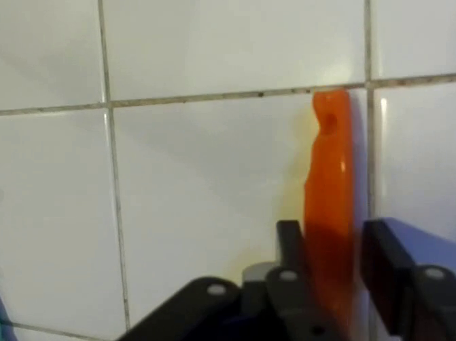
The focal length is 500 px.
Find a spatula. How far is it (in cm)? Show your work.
Position in the image: (331, 179)
Edges: (303, 211), (354, 211)
Span in pixels = 354 − 303 = 51 px
Physical span ≈ 1.7 cm
Distance = focal length × physical span / span in pixels = 500 × 1.7 / 51 = 16.7 cm
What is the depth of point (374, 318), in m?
0.18
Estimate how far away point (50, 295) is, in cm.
25.4
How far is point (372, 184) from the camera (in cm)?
17.6
